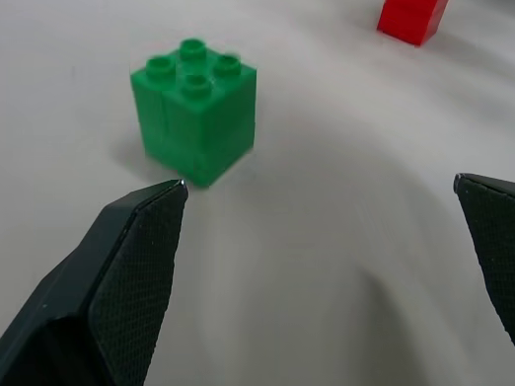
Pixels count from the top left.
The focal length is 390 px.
Question: Estimate the green cube located at 192,111's real width, not how big it looks in the image.
A. 1.4 centimeters
B. 3.3 centimeters
C. 2.1 centimeters
D. 5.1 centimeters
Answer: D. 5.1 centimeters

